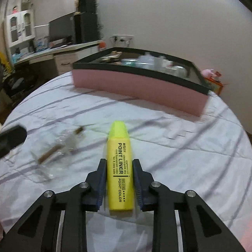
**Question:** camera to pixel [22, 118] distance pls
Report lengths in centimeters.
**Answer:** About 16.2 cm

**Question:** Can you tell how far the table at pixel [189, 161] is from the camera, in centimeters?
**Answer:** About 12.6 cm

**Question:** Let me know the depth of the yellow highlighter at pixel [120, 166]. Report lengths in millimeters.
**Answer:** About 103 mm

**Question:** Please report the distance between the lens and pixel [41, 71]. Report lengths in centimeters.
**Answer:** About 174.0 cm

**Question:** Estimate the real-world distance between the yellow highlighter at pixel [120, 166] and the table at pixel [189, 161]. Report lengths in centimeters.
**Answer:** About 8.6 cm

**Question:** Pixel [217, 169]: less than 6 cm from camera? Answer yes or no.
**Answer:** No

